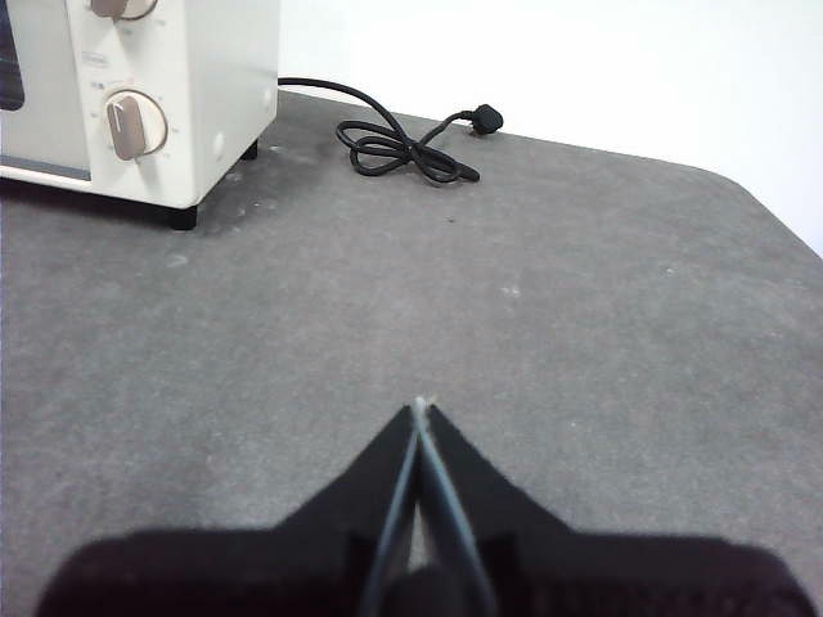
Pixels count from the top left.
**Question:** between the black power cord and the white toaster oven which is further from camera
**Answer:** the black power cord

